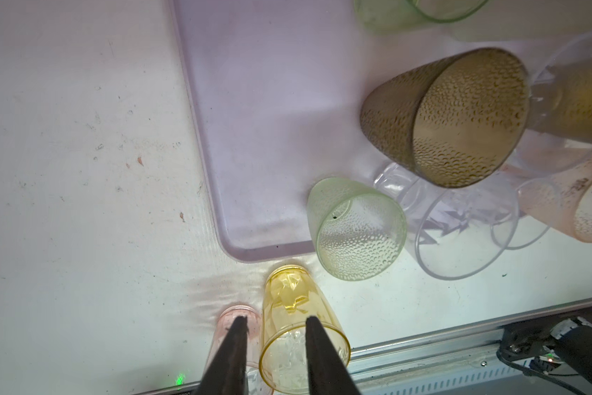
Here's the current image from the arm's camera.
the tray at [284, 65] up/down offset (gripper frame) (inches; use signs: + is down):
-4
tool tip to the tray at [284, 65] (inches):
8
